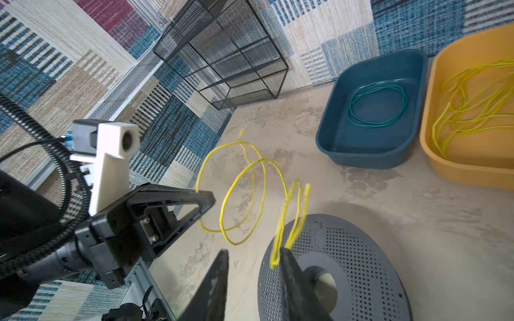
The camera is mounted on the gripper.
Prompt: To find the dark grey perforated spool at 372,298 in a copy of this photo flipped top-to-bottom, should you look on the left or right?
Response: right

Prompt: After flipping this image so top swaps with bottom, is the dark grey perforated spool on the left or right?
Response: right

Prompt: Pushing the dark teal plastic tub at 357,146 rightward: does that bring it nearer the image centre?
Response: no

